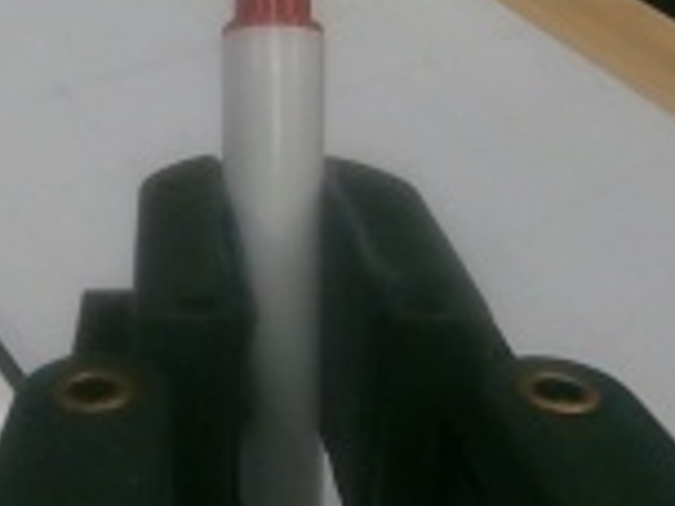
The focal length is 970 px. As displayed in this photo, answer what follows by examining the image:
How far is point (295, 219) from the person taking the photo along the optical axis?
0.316 feet

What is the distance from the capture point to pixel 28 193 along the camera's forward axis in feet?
0.644

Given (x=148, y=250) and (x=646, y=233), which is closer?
(x=148, y=250)

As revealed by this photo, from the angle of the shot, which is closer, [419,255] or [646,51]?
[419,255]

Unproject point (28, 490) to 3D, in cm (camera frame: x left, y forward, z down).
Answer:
(2.0, 6.0, 1.5)

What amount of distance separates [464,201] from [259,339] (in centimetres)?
14.6

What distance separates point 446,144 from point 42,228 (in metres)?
0.109

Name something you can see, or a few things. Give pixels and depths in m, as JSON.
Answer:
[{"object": "white marker", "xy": [273, 264], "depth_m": 0.096}]

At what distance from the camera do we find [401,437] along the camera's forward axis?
0.080 meters

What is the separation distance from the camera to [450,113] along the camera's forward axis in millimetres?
263

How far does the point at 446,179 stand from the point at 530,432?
17.4cm

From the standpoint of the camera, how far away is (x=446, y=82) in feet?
0.897

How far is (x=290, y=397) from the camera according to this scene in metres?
0.096

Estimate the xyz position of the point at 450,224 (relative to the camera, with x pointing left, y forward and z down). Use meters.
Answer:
(-0.025, 0.228, -0.007)

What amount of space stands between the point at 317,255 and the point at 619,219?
0.546ft

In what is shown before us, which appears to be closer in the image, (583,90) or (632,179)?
(632,179)

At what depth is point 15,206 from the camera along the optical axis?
0.634 ft

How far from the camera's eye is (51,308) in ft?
0.578
